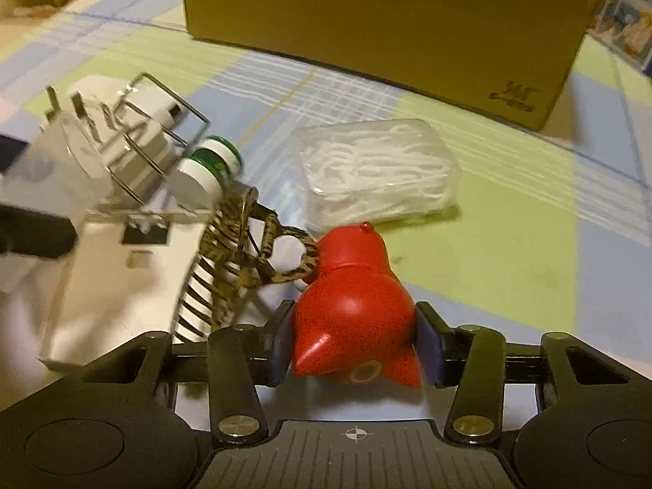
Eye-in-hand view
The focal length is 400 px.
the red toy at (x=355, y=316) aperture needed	3.7 cm.
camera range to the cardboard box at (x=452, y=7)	24.6 cm.
